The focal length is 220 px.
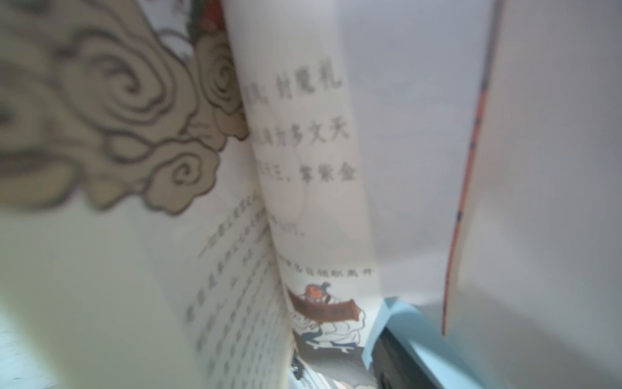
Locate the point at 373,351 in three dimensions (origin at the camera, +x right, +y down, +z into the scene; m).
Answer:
(0.029, 0.062, 0.098)

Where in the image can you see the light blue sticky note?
[398, 319]

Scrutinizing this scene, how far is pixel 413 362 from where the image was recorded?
0.070 m

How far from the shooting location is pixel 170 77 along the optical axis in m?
0.056

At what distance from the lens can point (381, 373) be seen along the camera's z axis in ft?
0.284

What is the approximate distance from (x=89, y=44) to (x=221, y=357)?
0.276 ft

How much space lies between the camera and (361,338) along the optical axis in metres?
0.100

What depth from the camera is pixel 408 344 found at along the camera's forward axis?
0.284ft

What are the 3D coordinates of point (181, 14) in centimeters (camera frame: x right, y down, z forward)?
(-3.4, -4.7, 5.8)

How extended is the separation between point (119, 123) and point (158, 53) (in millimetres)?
21

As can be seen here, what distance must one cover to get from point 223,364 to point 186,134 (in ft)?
0.224

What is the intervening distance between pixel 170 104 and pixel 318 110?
39 mm

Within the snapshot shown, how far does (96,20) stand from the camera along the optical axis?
46 millimetres

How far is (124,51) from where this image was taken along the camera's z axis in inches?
1.95

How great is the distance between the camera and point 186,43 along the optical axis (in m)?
0.059
